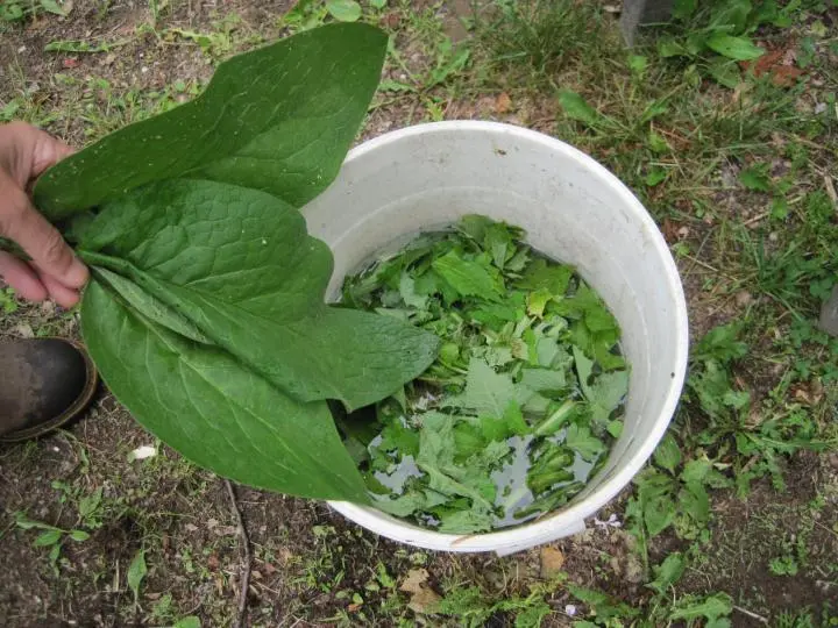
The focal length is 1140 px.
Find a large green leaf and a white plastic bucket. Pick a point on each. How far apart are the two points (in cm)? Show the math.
Large green leaf: at (251, 287), depth: about 72.6 cm
White plastic bucket: at (561, 233), depth: about 86.8 cm
Offset in the image plane: about 22.0 cm
Depth offset = 86.8 - 72.6 = 14.2 cm
Total distance = sqrt(offset in the image plane^2 + depth offset^2) = sqrt(22.0^2 + 14.2^2) = 26.2 cm
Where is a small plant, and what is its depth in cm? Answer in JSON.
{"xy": [50, 536], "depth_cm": 93.8}
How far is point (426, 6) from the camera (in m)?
1.04
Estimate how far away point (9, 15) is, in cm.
108.8
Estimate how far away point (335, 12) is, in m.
1.04
